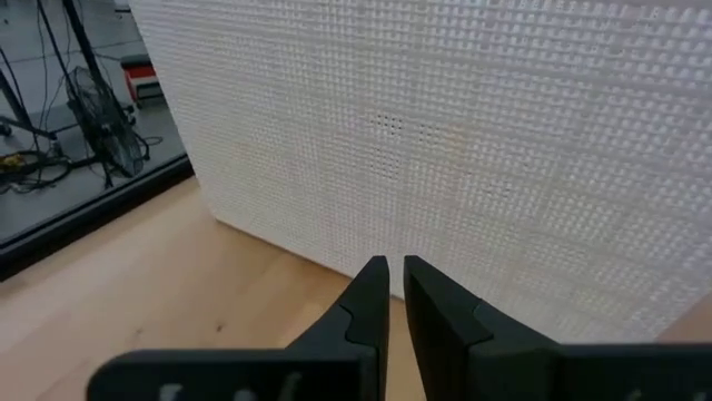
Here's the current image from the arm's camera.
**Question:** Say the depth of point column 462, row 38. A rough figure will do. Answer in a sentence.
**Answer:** The camera's distance to point column 462, row 38 comes out to 14 centimeters.

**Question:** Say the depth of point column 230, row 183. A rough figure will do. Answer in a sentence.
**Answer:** The camera's distance to point column 230, row 183 comes out to 28 centimeters.

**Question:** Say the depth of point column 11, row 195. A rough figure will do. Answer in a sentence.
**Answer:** The camera's distance to point column 11, row 195 comes out to 187 centimeters.

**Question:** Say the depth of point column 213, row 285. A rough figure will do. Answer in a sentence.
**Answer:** The camera's distance to point column 213, row 285 comes out to 27 centimeters.

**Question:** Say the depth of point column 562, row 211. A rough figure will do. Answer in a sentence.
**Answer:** The camera's distance to point column 562, row 211 comes out to 16 centimeters.

